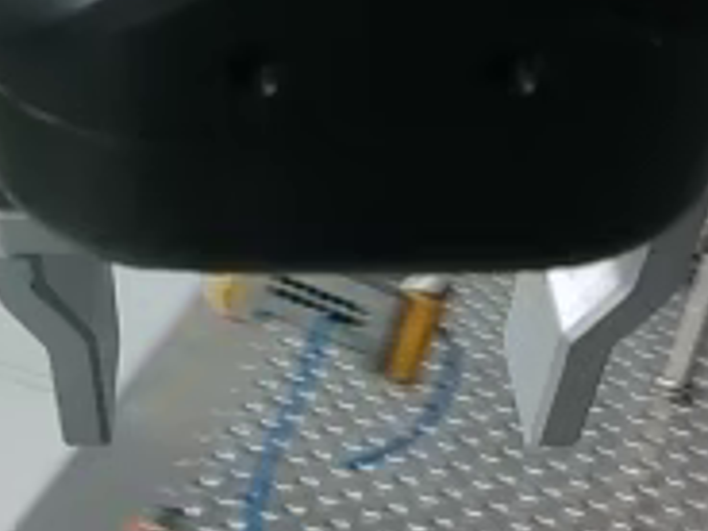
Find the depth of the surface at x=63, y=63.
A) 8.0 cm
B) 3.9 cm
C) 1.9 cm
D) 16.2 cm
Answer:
A
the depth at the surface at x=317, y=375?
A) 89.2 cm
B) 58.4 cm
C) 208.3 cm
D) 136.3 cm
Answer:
B
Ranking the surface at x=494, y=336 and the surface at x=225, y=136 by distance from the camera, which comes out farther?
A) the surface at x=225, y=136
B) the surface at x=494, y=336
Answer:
B
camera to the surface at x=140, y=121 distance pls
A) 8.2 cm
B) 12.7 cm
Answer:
A
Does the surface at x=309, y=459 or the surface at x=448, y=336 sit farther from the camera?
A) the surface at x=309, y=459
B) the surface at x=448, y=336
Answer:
B
